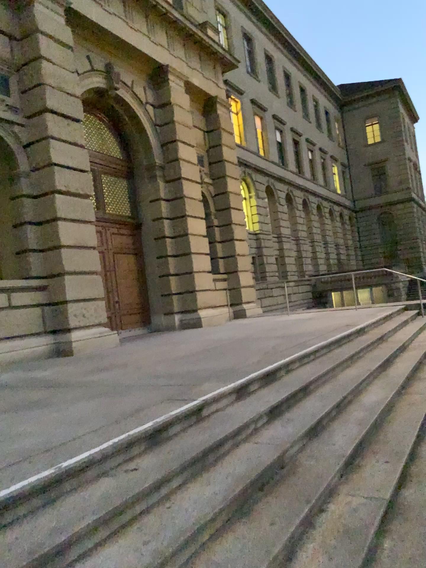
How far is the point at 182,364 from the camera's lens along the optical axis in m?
4.97

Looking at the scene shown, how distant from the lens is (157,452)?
2746mm

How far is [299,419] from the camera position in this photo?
369 centimetres

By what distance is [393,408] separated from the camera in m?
4.64

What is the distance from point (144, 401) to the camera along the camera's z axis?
3.64 metres

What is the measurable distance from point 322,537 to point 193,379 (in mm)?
2023

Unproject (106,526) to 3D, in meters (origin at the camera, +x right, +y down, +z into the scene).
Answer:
(-0.47, 1.11, 2.12)

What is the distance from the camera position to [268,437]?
10.8ft

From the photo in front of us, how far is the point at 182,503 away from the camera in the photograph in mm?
2359

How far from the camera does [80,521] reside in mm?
2029

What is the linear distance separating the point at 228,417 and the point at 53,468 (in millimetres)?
1432

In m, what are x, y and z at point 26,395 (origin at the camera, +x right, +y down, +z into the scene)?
(-1.70, 1.08, 4.34)

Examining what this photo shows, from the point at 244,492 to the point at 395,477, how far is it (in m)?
1.19

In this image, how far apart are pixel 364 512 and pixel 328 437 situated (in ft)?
3.06

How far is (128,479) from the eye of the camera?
2.43 m

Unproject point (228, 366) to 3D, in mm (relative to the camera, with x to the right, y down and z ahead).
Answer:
(163, 871, 4660)
